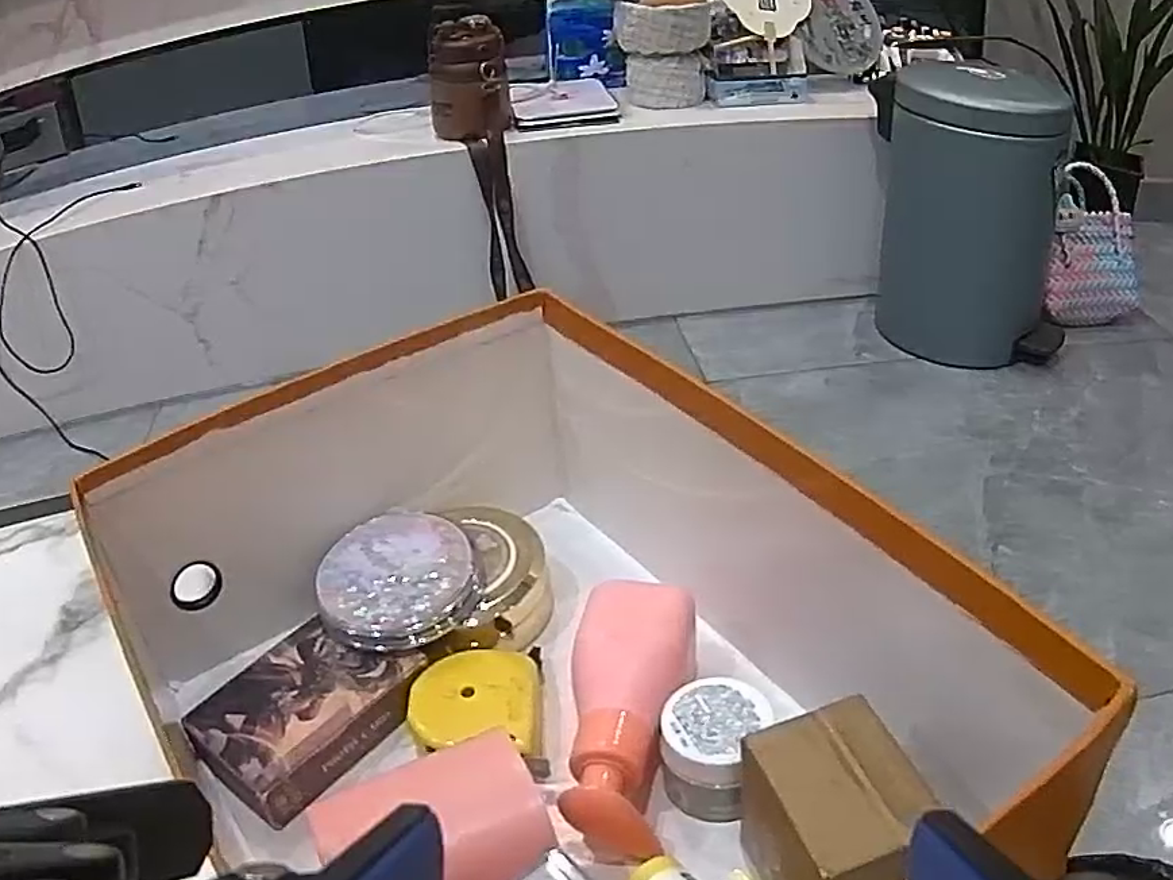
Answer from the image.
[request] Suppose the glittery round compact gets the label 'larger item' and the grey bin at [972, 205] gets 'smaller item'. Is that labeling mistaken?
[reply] yes
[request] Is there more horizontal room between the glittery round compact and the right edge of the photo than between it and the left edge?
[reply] yes
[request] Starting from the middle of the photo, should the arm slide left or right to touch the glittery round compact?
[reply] left
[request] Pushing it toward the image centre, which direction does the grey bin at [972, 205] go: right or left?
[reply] left
